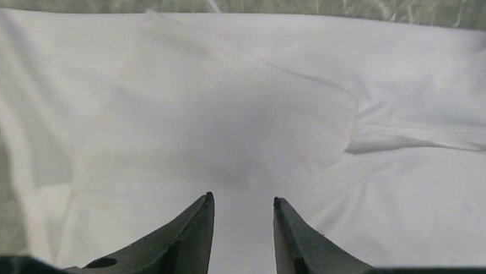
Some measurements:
Prompt: Tell me the sideways offset of the white fabric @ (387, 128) relative to the end effector.
Response: Right 4.6 in.

Prompt: what's the forward distance to the white fabric from the fingertips along the tool axis
Response: 4.8 in.

